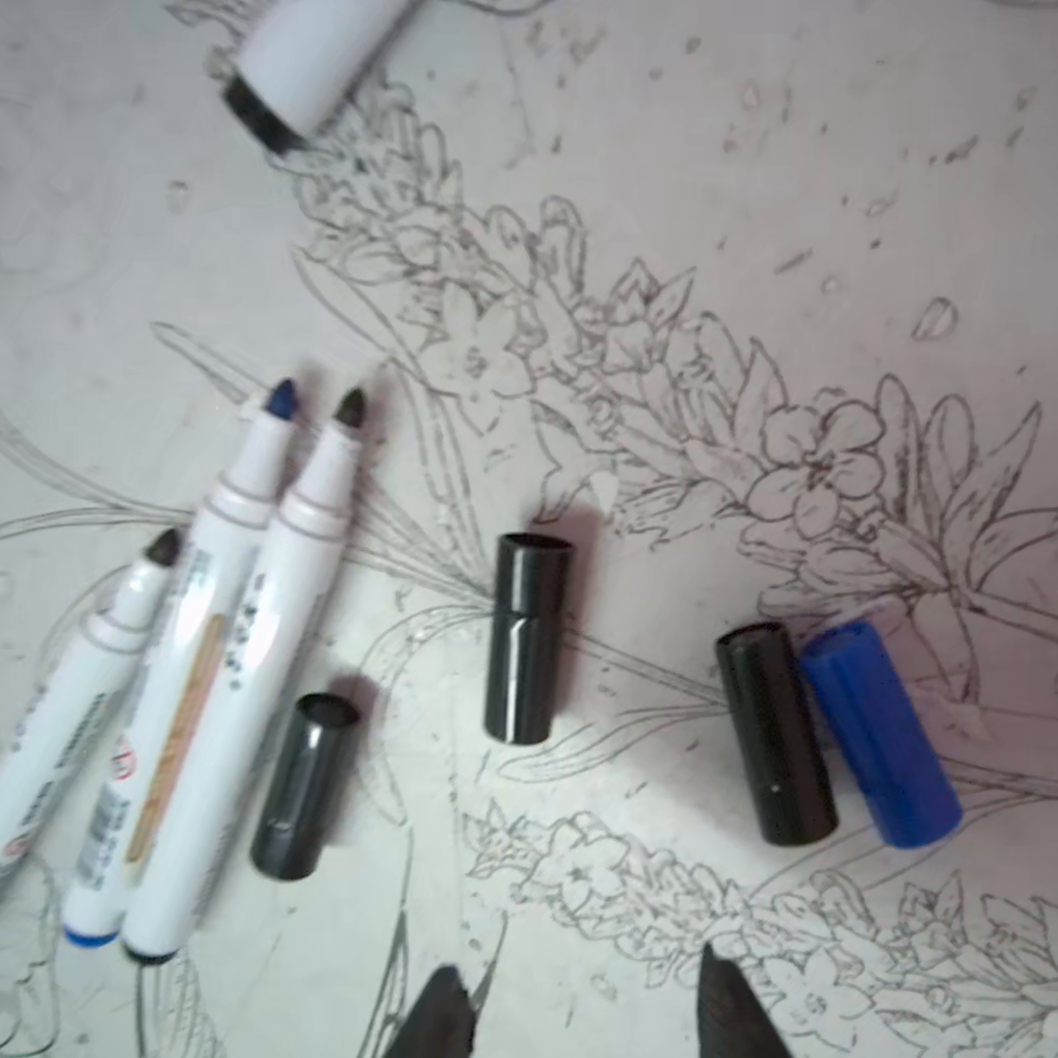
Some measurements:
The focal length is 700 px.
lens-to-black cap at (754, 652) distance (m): 0.114
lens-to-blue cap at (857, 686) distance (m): 0.112
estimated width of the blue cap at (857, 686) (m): 0.013
